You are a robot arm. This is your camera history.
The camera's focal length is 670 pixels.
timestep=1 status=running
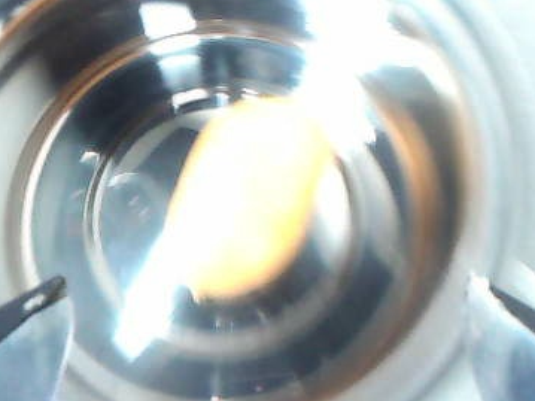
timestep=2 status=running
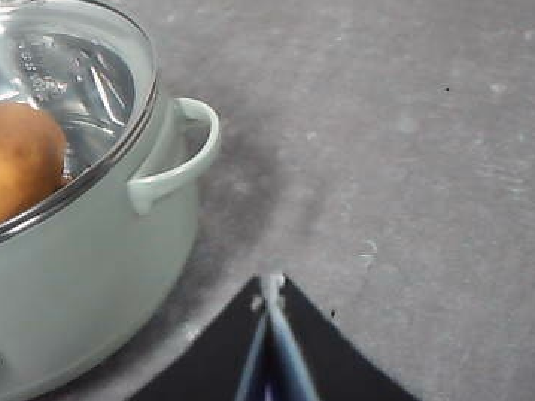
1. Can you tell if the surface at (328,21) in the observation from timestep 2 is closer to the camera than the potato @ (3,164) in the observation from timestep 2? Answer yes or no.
No.
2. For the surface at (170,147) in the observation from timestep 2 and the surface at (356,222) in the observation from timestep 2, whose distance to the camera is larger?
The surface at (356,222) in the observation from timestep 2 is the more distant one.
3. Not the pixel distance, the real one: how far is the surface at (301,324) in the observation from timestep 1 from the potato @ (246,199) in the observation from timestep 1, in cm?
9.2 centimetres or so.
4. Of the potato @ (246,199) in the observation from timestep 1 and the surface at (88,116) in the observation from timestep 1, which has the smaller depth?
That's the potato @ (246,199) in the observation from timestep 1.
